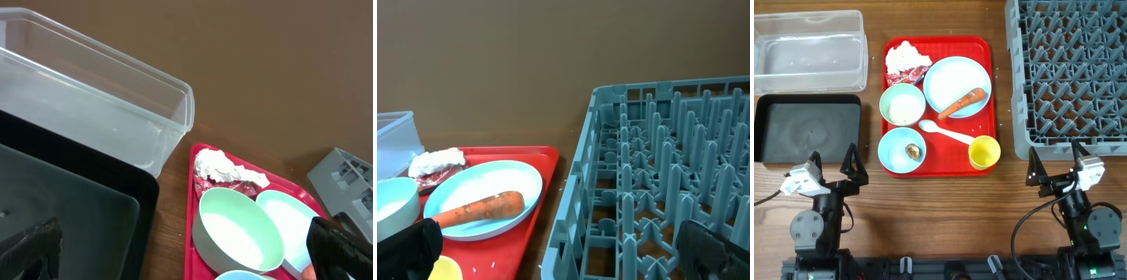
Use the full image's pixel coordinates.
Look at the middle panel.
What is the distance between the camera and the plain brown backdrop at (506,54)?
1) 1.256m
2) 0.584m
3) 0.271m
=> 2
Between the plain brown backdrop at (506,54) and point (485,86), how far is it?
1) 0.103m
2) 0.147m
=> 1
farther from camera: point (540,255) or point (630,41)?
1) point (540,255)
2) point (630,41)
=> 2
